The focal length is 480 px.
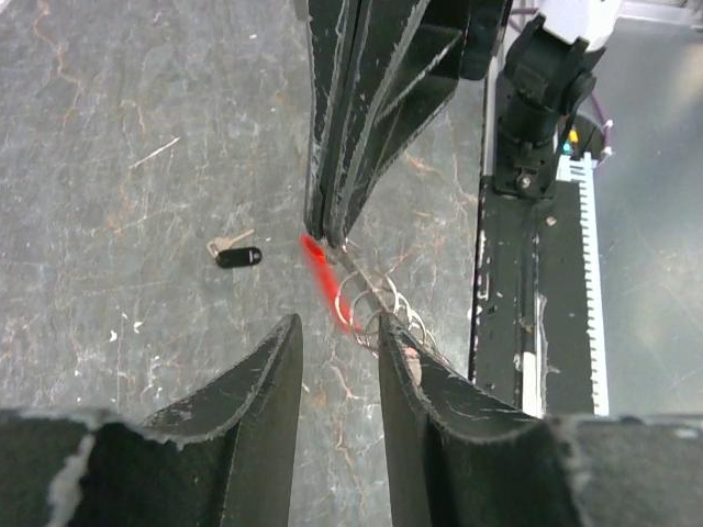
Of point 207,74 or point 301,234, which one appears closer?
point 301,234

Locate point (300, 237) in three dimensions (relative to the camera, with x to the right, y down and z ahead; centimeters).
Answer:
(-5.6, -2.8, 51.7)

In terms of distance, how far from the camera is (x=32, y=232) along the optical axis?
513 millimetres

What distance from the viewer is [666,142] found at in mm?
589

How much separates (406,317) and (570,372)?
0.537ft

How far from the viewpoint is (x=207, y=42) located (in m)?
0.66

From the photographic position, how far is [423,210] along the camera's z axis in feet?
1.76

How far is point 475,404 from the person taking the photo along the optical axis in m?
0.08

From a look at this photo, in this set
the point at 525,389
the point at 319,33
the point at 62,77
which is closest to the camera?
the point at 319,33

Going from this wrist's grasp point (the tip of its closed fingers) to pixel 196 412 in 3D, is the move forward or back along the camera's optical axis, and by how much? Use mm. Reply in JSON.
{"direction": "back", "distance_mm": 74}

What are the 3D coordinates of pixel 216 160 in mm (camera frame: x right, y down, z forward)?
(-160, -122, 563)

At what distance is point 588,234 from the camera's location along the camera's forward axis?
0.53 m

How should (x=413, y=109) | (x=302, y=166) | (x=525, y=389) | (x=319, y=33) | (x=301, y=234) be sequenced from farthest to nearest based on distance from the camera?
(x=302, y=166)
(x=301, y=234)
(x=525, y=389)
(x=413, y=109)
(x=319, y=33)

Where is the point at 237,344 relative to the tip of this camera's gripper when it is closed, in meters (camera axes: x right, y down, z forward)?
(-0.107, 0.060, 0.314)

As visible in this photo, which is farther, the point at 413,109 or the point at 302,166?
the point at 302,166

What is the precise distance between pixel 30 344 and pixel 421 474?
0.51 m

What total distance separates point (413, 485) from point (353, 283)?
42.1 centimetres

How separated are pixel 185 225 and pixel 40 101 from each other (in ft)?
0.93

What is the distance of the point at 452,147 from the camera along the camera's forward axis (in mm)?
579

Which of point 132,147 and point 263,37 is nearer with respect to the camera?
point 132,147

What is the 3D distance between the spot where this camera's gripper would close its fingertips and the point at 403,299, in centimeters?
34.4

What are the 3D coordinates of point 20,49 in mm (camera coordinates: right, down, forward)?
(-456, -294, 641)

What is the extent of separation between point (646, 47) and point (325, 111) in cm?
72.8

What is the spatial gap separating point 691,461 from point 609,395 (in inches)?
18.95

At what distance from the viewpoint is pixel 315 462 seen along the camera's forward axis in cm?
41.6

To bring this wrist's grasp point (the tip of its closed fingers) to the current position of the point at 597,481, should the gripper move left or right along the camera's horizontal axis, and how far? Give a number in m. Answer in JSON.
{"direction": "right", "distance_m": 0.020}

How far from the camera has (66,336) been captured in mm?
461
